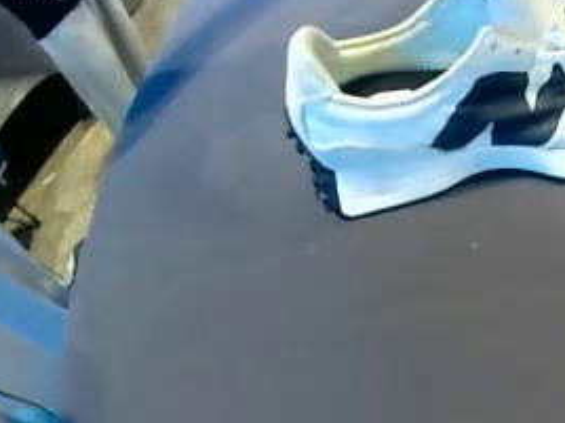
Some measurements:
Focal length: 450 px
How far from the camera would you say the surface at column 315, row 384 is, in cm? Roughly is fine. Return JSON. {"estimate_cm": 25}
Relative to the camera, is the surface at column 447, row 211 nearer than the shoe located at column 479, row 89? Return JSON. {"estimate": false}
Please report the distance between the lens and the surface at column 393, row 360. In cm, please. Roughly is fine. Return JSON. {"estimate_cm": 24}
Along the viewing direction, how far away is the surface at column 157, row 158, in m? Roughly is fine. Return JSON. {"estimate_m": 0.45}
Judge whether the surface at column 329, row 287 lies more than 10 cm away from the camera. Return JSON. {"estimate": true}
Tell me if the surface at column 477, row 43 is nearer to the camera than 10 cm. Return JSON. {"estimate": false}
